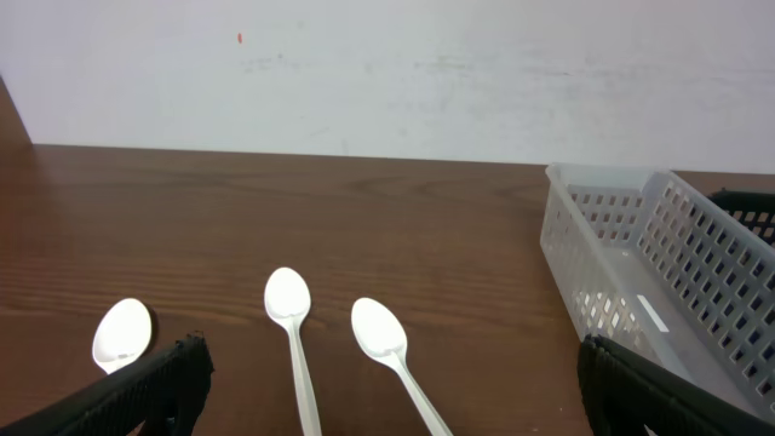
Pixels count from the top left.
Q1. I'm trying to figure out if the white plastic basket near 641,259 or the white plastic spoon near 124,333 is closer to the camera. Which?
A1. The white plastic spoon

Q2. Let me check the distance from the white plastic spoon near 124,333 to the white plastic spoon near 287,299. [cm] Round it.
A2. 12 cm

